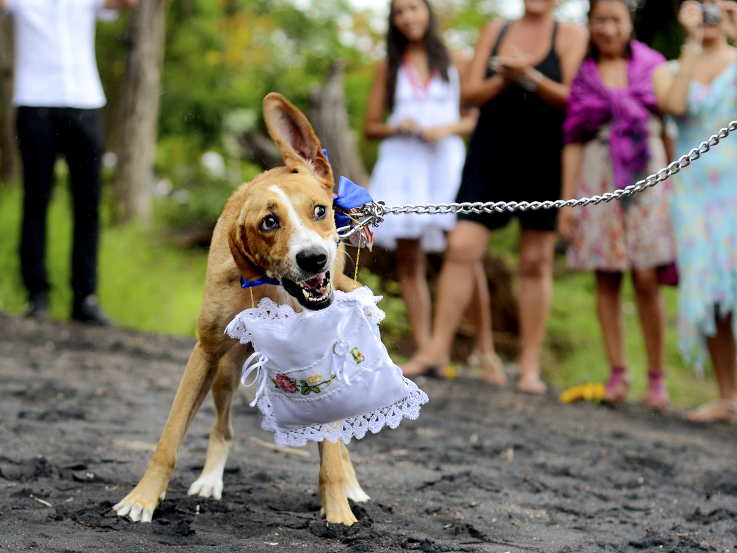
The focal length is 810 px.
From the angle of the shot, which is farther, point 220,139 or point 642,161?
point 220,139

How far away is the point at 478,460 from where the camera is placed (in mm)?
4056

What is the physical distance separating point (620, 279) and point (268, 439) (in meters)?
2.87

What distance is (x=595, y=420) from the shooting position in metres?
5.23

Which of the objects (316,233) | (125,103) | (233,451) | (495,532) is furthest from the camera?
(125,103)

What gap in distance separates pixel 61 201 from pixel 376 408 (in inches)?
313

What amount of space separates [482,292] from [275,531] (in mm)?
3864

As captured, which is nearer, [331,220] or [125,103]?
[331,220]

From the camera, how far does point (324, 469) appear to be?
290 centimetres

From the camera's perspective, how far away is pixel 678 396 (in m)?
9.07

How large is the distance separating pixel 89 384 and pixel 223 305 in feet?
8.48

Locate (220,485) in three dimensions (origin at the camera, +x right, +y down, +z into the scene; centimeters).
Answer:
(-58, 82, 318)

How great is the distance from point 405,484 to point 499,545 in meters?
0.83

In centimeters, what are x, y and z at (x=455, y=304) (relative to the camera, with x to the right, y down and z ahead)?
(61, 19, 568)

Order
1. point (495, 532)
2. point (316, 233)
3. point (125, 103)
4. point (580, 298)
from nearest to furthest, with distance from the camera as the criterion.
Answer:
1. point (316, 233)
2. point (495, 532)
3. point (125, 103)
4. point (580, 298)

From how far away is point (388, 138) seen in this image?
6003 millimetres

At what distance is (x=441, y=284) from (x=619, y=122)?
1.62 meters

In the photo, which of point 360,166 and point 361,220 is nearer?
point 361,220

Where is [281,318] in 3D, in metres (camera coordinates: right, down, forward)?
(-0.26, 0.13, 2.48)

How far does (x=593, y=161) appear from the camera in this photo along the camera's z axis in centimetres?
548

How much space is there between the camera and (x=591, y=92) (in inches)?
212

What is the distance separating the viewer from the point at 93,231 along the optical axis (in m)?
6.49

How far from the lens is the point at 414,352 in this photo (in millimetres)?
7933
